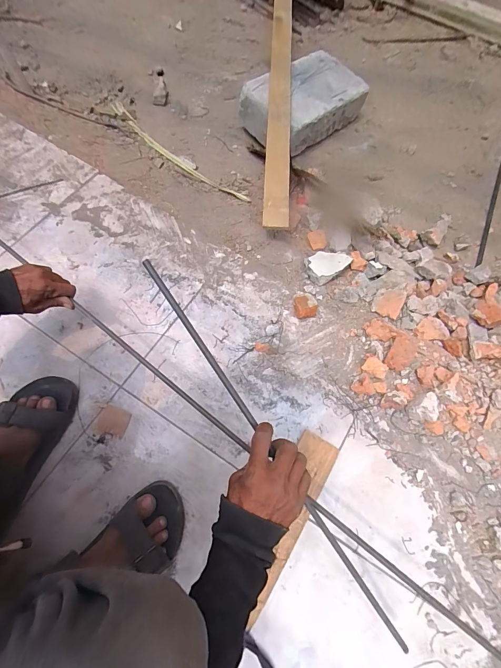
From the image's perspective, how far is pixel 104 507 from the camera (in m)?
0.516

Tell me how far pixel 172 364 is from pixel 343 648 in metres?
0.519

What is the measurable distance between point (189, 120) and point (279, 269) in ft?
1.920

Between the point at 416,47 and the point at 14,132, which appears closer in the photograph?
the point at 14,132

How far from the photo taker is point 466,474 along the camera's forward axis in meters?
0.562

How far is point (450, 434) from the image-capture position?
0.583 m

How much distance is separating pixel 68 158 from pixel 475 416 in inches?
41.88

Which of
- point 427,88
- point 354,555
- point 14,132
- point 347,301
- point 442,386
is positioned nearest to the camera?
point 354,555

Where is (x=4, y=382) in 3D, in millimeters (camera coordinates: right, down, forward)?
(-451, 89, 580)

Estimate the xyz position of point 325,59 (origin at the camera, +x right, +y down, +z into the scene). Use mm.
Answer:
(206, -754, 868)

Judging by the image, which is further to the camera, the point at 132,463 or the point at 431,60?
the point at 431,60

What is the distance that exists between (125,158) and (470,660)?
3.935ft

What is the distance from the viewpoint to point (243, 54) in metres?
1.030

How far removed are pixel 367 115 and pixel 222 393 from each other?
36.97 inches

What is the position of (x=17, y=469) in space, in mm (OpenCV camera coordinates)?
(-363, 211, 492)

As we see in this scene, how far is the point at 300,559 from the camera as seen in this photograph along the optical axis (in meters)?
0.505

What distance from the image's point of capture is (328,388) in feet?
2.001

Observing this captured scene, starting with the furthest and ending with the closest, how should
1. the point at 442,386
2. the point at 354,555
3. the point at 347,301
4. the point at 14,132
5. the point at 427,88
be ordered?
the point at 427,88, the point at 14,132, the point at 347,301, the point at 442,386, the point at 354,555

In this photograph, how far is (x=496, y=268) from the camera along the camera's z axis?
782 mm

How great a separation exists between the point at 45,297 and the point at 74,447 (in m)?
0.259

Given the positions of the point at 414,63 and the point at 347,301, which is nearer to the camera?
the point at 347,301

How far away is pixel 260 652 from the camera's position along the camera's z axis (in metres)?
0.459

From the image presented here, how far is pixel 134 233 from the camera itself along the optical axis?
27.95 inches
